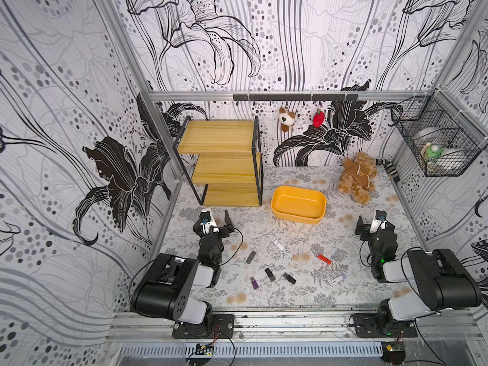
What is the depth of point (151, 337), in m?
0.742
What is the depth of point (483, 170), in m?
0.736
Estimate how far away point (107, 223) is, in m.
0.743
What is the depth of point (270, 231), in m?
0.995
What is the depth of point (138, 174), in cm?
90.5
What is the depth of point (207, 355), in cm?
73.5
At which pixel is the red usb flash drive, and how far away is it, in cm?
(323, 257), 90.3 cm
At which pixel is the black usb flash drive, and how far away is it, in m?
(267, 271), 0.874 m
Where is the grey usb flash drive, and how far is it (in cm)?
(252, 256), 92.2 cm
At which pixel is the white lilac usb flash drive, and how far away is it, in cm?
(339, 278), 85.1 cm
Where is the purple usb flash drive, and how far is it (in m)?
(254, 282), 0.847 m
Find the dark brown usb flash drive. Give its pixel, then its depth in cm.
(285, 275), 86.3 cm
